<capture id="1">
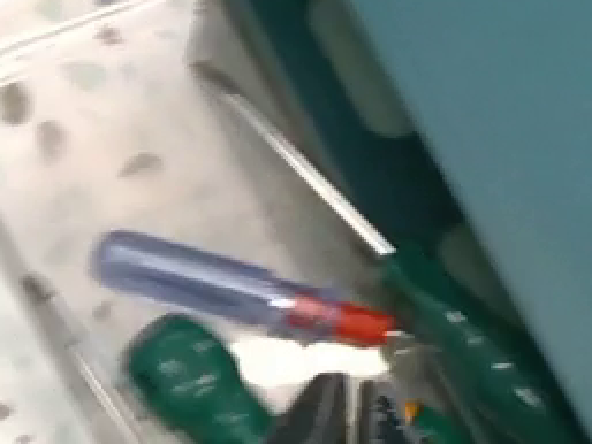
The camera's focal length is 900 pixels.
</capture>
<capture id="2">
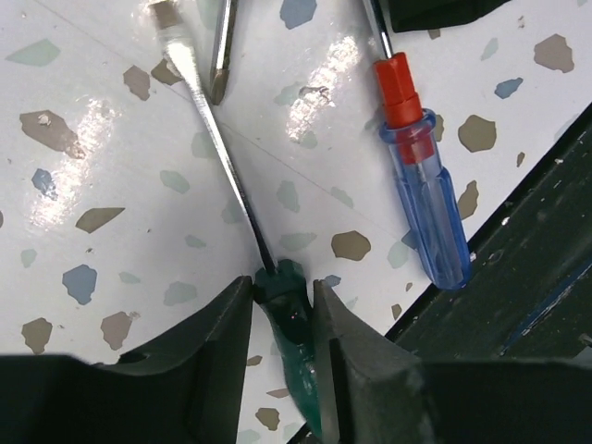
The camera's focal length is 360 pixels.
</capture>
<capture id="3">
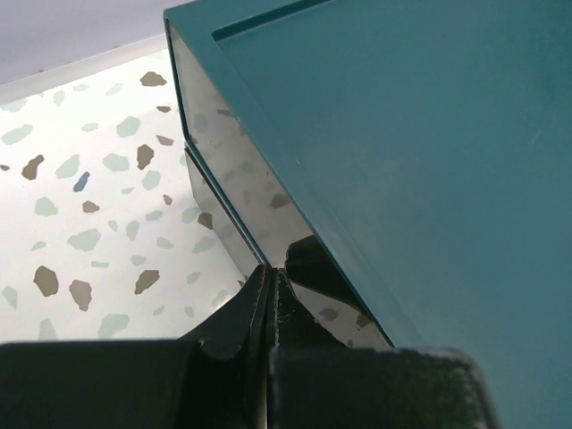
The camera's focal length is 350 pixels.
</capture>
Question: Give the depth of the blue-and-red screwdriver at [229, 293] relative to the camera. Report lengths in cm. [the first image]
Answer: The distance from the camera to the blue-and-red screwdriver at [229, 293] is 30.5 centimetres.

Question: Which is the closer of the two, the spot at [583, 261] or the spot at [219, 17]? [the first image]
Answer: Of the spot at [583, 261] and the spot at [219, 17], the camera is closer to the spot at [583, 261].

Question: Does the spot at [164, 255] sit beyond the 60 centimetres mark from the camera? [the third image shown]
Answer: No

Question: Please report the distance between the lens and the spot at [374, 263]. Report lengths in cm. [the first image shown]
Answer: From the lens, the spot at [374, 263] is about 33.3 centimetres away.

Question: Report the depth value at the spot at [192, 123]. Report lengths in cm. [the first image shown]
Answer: As far as I can tell, the spot at [192, 123] is 42.4 centimetres from the camera.

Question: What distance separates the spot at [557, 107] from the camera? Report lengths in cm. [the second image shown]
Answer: The range from the camera to the spot at [557, 107] is 15.1 centimetres.

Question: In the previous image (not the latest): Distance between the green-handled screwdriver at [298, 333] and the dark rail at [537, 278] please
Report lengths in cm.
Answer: The 3D distance between the green-handled screwdriver at [298, 333] and the dark rail at [537, 278] comes to 13.0 centimetres.

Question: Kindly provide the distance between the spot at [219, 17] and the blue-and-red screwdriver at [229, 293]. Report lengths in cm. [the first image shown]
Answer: A string stretched from the spot at [219, 17] to the blue-and-red screwdriver at [229, 293] would measure 12.3 centimetres.

